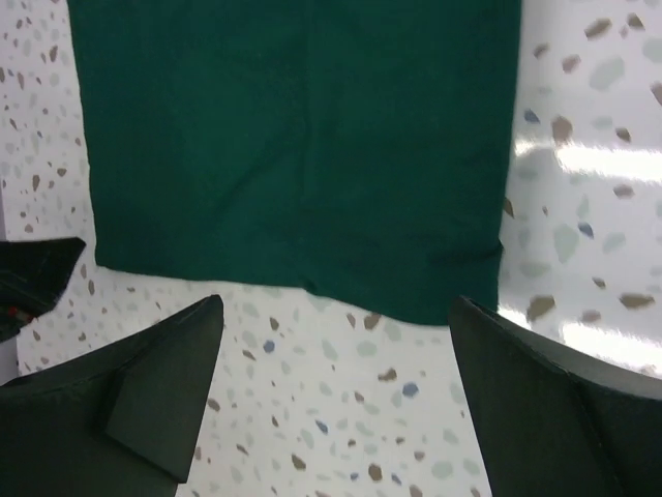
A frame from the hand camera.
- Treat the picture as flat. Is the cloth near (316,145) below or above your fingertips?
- Above.
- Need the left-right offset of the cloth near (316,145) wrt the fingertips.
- Left: 1.5 cm.
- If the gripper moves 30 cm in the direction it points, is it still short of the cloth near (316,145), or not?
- No.
